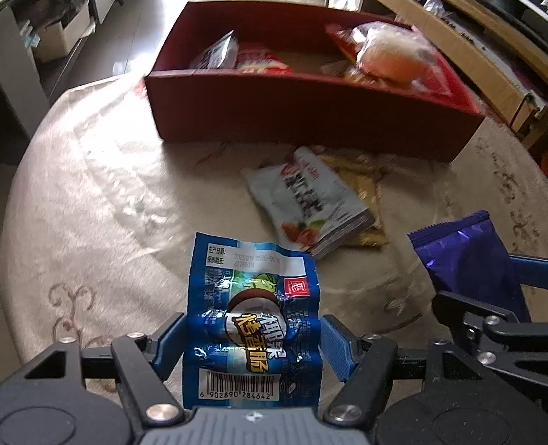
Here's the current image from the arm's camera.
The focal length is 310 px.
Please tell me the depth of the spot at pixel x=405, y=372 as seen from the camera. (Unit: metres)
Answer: 0.087 metres
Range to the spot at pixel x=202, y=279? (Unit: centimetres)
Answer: 13.5 centimetres
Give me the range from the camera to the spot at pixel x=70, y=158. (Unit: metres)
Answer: 0.251 metres
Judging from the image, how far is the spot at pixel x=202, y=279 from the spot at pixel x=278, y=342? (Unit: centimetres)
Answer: 4.3 centimetres
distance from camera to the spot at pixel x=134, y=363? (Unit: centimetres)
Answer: 7.5 centimetres
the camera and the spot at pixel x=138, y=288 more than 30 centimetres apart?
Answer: no
